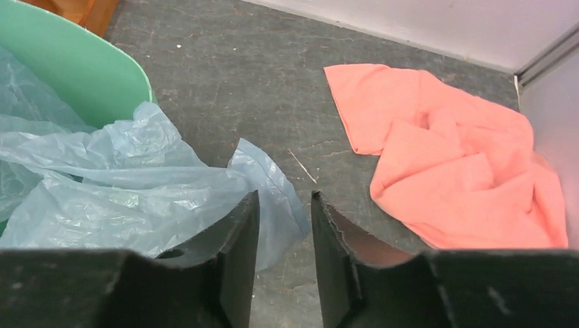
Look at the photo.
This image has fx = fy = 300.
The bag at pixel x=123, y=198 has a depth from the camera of 14 cm.
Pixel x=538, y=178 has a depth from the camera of 46 cm.
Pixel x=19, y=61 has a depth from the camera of 23 cm.
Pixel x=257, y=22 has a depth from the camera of 56 cm.
